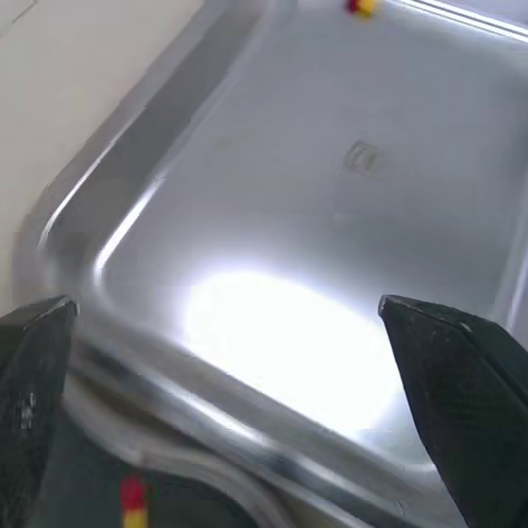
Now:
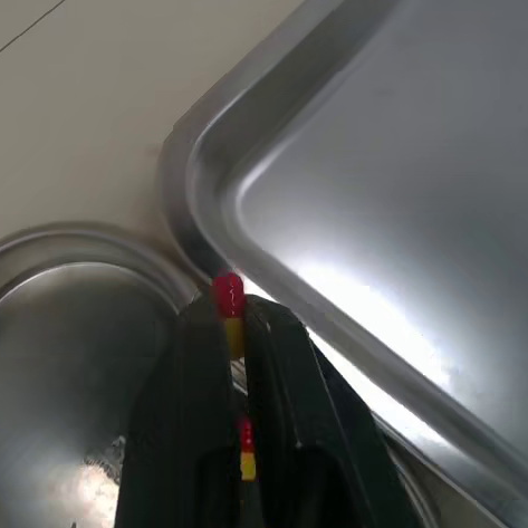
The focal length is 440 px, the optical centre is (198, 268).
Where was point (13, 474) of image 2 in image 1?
out of view
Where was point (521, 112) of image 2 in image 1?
[338, 148]
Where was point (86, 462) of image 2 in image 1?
out of view
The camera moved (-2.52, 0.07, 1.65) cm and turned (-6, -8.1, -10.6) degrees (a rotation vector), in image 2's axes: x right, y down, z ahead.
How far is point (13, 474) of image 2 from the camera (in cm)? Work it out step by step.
In image 1: out of view, so can't triangulate
Depth ≈ 15.1 cm
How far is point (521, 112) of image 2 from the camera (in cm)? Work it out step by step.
In image 1: (338, 148)
Lens distortion: small
With the camera's turn undone = (338, 148) rotated by (6, 8.1, 10.6) degrees = (443, 125)
Disparity in x = 443 - 521 = -78 px
Pixels from centre = 443 - 198 = 245 px
Depth = (focal length × move right - pixels from centre × move ahead) / disparity = (440 × (-2.52) - 245 × 1.65) / (-78) = (-1108.8 - 404.25) / (-78) = -1513.05 / (-78) = 19.4 cm
